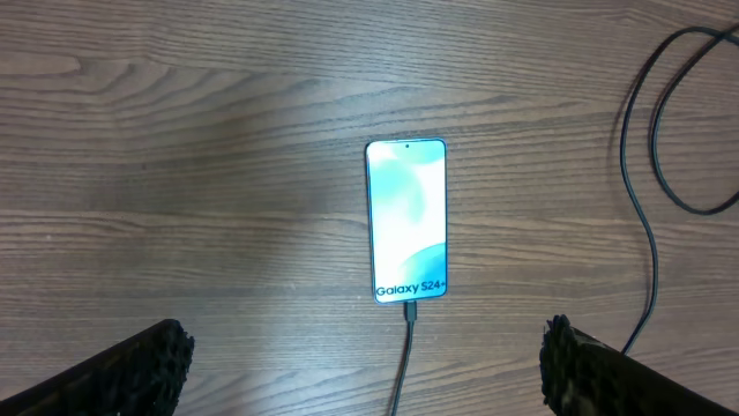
Along the optical axis, what's the offset from the spot at pixel [180, 387] to the spot at pixel [335, 298] in cm? Roughly is fine.
27

Along the optical axis, what's the offset from the spot at pixel [166, 131] to the spot at pixel [487, 138] in cm? Roughly is fine.
5

depth from camera for the spot at pixel [422, 82]
Report lengths in cm. Roughly is fine.
34

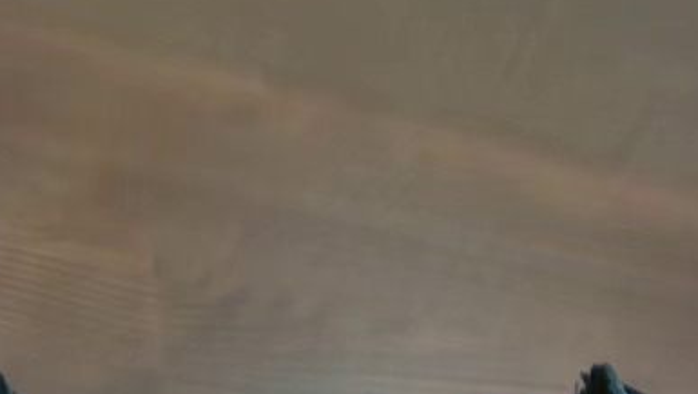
Along the optical axis, what's the offset from the spot at pixel [69, 302] to the spot at pixel [504, 128] in cm? Roughly is fine.
24

Along the optical axis, what's the offset from the spot at pixel [69, 353] to the spot at pixel [443, 278] in cm? Roughly is fine.
12

depth from camera for the spot at pixel [655, 373]
Report lengths in cm. Roughly is fine.
46

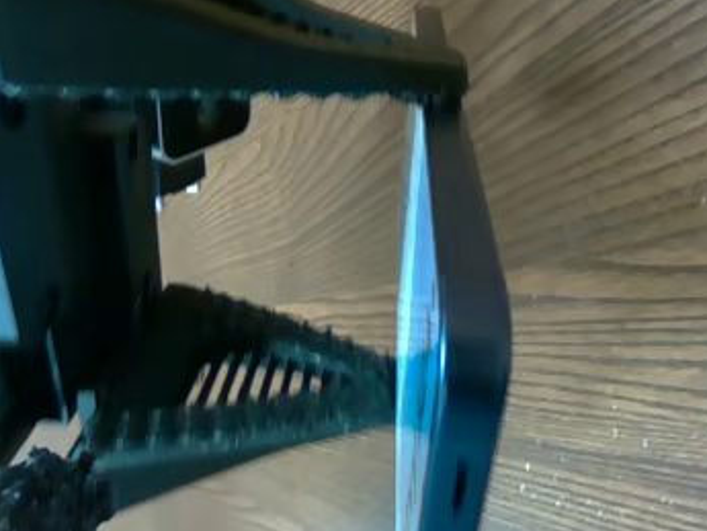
Along the optical axis, what's the offset from the spot at pixel [548, 357] to the spot at pixel [199, 257] in cm? Roughly is fine.
36

Along the optical axis, what's the offset from the spot at pixel [357, 439] to the spot at pixel [277, 304] in cm? Roughly is fine.
8

depth from camera for the spot at pixel [578, 468]
Report lengths in cm. Roughly is fine.
26

